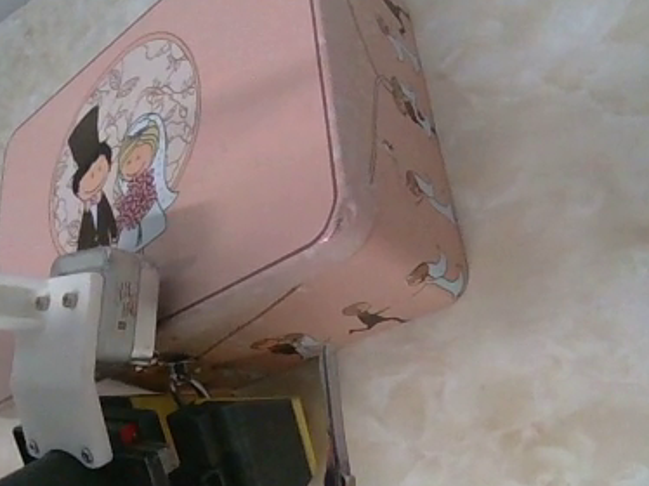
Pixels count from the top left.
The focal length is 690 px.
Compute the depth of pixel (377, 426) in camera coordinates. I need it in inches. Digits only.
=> 11.4
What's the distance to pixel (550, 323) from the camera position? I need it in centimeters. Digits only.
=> 25.5
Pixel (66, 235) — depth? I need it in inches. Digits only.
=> 13.3
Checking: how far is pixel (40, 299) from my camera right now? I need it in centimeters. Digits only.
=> 24.4
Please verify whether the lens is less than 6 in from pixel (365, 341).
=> Nope
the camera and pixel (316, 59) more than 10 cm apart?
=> Yep
